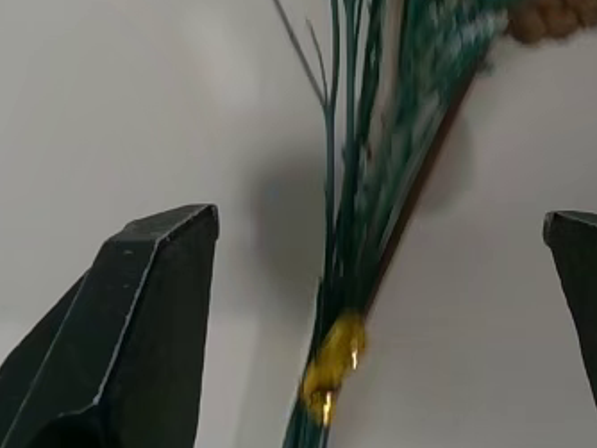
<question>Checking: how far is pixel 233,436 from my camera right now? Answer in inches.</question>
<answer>approximately 5.3 inches</answer>
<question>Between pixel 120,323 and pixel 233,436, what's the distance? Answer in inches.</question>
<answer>approximately 2.9 inches</answer>
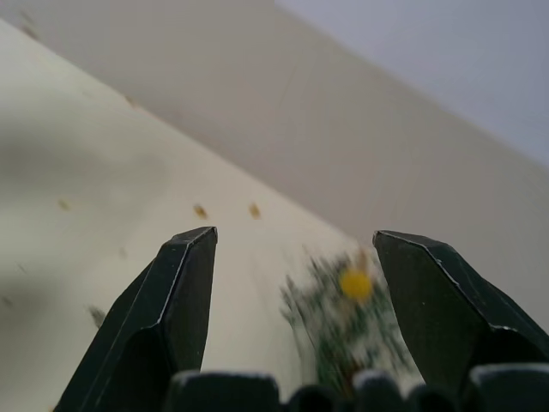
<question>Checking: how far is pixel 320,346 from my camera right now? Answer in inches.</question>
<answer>approximately 11.5 inches</answer>
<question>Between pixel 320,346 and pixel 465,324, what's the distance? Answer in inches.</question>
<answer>approximately 9.9 inches</answer>
